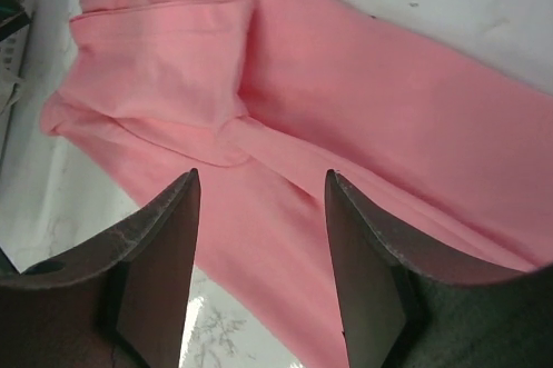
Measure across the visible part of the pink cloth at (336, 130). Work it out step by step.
Real span ≈ 19.5 cm
Edges: (256, 314), (384, 22)
Apparent span = sqrt((384 - 256)^2 + (314 - 22)^2) = 319 px
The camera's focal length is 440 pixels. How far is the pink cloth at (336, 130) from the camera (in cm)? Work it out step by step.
Distance from the camera = focal length * real span / apparent span = 440 * 19.5 / 319 = 26.9 cm
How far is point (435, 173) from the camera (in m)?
0.214
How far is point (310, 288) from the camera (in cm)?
25.5
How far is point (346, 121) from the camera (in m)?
0.241
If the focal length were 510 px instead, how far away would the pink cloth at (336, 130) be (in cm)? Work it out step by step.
Distance from the camera = focal length * real span / apparent span = 510 * 19.5 / 319 = 31.2 cm
